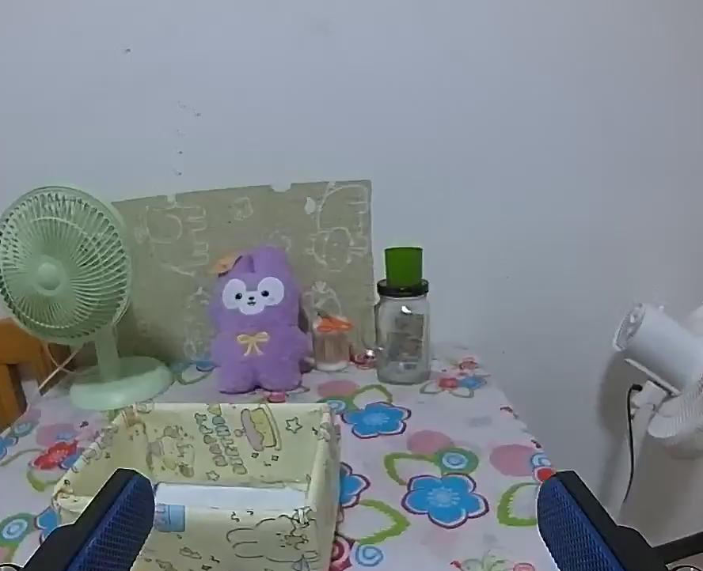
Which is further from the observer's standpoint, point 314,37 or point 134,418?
point 314,37

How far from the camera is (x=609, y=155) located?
0.749 meters

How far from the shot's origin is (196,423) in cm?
41.3

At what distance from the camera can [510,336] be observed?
811 millimetres

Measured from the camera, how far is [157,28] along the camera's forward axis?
26.54 inches

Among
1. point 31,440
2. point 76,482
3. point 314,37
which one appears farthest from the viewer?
point 314,37

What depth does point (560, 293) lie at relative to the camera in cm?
79.8

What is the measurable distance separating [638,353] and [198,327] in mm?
717

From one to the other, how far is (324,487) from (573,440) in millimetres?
733

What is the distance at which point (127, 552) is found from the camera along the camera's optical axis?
0.280ft

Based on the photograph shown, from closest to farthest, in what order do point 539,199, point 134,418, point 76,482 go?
point 76,482 → point 134,418 → point 539,199

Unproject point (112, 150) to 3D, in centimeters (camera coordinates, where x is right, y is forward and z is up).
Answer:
(-39.0, 71.7, 23.2)

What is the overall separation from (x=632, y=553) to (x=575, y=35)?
0.866 m

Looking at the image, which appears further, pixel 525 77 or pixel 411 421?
pixel 525 77

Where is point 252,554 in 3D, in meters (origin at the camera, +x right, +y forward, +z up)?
(-0.063, 0.271, -0.170)

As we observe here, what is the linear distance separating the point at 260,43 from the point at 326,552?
0.701 m

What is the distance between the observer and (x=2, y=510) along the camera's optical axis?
0.375m

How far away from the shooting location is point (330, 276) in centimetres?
78.0

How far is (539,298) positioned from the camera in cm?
79.9

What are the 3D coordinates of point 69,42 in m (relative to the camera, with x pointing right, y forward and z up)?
(-0.479, 0.665, 0.436)

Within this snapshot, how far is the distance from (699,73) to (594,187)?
0.367 meters

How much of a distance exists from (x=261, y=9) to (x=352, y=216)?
0.373 metres
